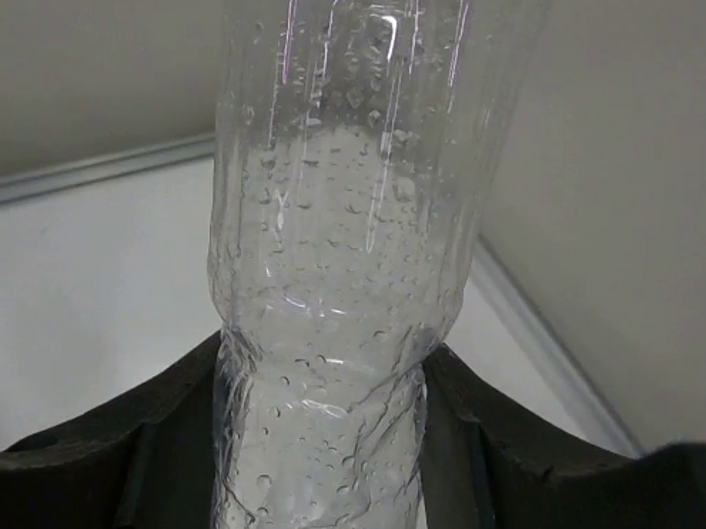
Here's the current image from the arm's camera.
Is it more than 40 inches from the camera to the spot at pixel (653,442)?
nope
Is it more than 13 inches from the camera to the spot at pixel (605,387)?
yep
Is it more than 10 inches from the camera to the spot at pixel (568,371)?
yep
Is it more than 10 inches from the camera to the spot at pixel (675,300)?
yep
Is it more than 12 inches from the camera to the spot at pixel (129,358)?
yep
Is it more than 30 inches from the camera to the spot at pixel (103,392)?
nope
